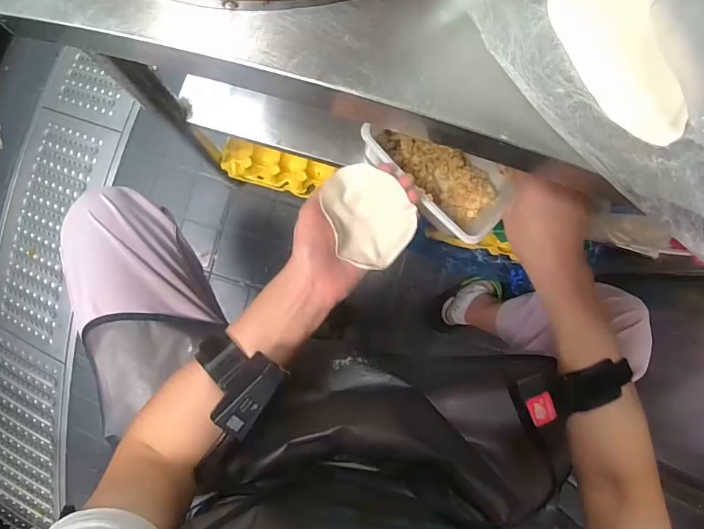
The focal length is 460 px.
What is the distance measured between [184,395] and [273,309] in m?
0.107

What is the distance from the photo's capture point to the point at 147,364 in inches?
16.90

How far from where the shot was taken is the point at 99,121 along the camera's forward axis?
0.924 meters

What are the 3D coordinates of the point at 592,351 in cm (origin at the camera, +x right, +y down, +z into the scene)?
(19.1, 7.6, 32.7)

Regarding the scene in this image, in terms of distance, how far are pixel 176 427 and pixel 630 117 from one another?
15.08 inches

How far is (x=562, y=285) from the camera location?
1.120 feet

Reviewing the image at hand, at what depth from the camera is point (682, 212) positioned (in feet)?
0.733

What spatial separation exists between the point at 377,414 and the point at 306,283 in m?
0.151

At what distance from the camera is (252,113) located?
0.528m

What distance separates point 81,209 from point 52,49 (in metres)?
0.802

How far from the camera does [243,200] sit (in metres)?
0.956

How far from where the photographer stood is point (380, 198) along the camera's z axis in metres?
0.439

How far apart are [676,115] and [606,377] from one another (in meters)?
0.211

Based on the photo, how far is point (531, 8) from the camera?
21.2cm

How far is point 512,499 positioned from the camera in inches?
16.66

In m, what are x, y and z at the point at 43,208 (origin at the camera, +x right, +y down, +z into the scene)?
(-0.758, -0.102, 0.913)

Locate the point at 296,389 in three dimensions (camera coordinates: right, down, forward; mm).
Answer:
(-64, 139, 491)
